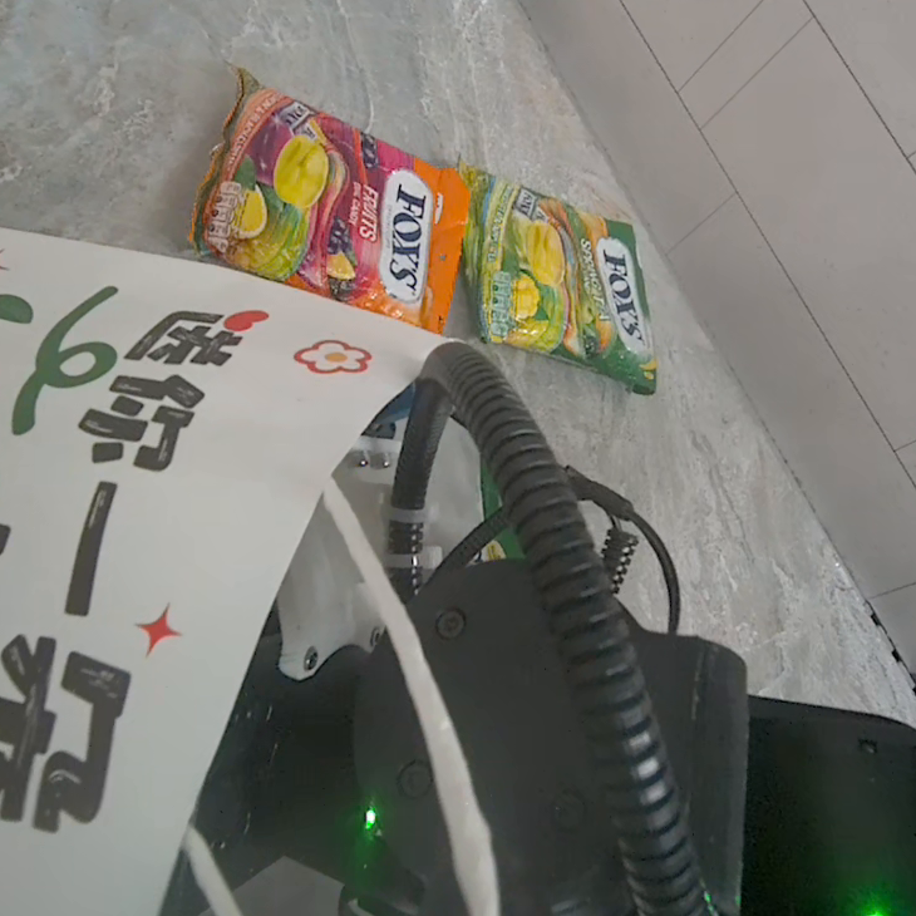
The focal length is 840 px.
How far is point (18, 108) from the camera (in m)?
0.463
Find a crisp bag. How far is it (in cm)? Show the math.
Location: (328, 210)
Edge pixels: (211, 160), (462, 239)
Size in pixels = √((462 - 211)² + (239 - 160)²) = 263 px
True size ≈ 17.2 cm
Distance = focal length × true size / size in pixels = 840 × 17.2 / 263 = 54.9 cm
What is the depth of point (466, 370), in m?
0.135
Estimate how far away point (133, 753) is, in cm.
13.0
